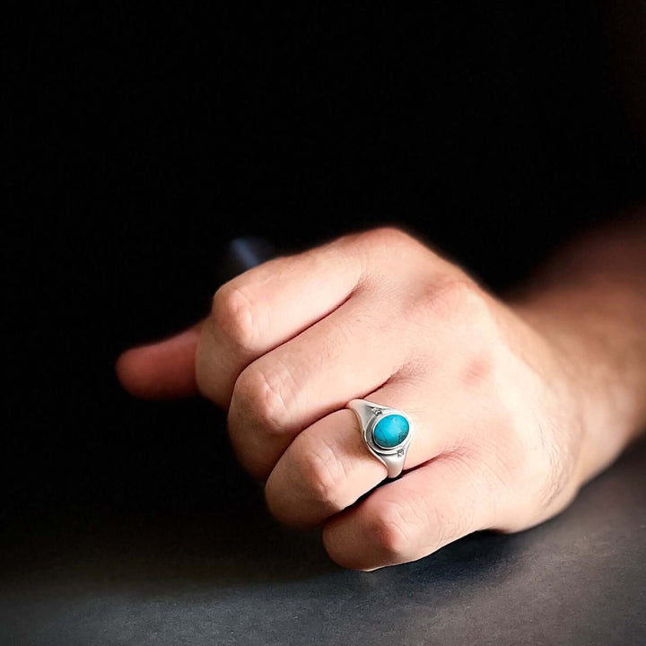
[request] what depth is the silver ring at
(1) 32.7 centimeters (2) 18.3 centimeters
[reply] 1
